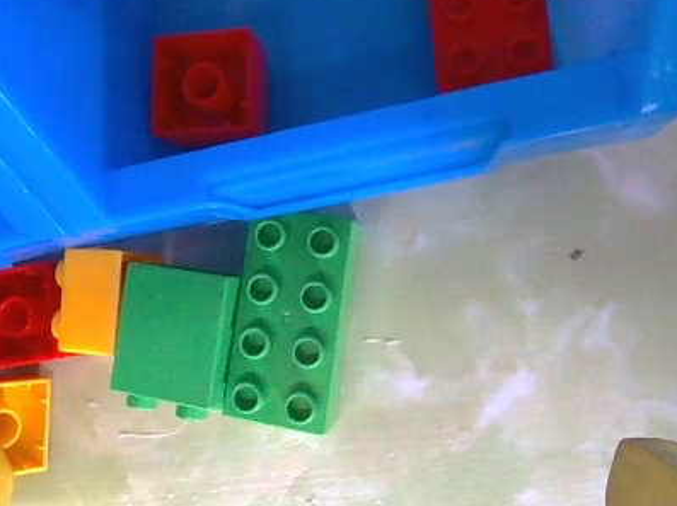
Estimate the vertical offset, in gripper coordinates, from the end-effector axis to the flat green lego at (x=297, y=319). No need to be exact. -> Down: 4 centimetres
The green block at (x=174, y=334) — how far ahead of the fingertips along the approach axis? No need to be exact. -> 9 centimetres
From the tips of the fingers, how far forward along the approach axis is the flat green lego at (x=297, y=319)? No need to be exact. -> 10 centimetres
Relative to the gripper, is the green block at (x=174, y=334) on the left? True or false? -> True
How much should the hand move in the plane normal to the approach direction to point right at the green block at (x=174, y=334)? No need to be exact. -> Left: 3 centimetres, down: 4 centimetres
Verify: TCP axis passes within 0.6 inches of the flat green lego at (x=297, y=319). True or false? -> False
